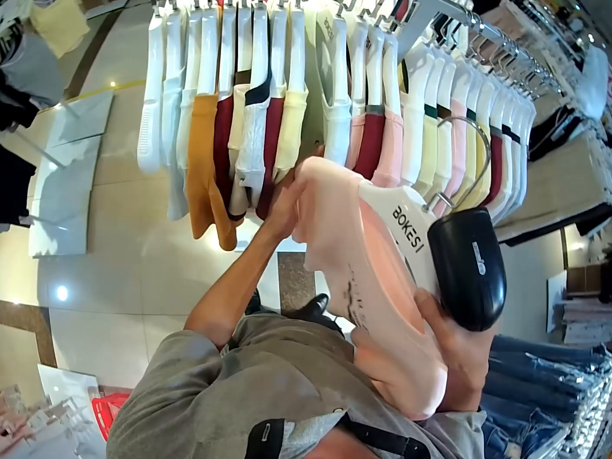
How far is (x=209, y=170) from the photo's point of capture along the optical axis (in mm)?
327

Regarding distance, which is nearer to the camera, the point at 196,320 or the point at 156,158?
the point at 156,158

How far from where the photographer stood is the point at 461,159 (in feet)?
1.238

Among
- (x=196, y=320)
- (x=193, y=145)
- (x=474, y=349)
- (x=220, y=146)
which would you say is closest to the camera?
(x=474, y=349)

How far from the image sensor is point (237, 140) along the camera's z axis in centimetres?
33.0

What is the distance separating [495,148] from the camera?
0.377 meters

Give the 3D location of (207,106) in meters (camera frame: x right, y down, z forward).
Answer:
(-0.122, -0.157, 0.295)

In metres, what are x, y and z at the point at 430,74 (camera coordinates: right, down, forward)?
(0.195, -0.240, 0.329)

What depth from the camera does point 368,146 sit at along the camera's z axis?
0.366 meters

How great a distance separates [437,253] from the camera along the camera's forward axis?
19.7cm

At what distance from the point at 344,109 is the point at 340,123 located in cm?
2.2

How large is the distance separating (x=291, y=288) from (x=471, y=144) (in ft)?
4.283

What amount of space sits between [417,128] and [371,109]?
0.075 metres

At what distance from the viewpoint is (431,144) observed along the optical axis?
1.190 ft

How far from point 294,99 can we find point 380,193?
0.170 m

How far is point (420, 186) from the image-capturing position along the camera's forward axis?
1.272ft

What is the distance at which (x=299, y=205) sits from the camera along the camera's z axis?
44.4cm

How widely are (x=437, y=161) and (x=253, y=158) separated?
276mm

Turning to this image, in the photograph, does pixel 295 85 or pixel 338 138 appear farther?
pixel 338 138

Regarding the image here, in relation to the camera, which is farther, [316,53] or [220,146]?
[316,53]

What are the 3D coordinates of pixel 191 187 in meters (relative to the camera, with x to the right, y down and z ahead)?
(-0.157, -0.059, 0.342)

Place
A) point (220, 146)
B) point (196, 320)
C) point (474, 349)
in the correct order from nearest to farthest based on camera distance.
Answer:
point (474, 349) → point (220, 146) → point (196, 320)

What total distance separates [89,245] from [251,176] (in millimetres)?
1678
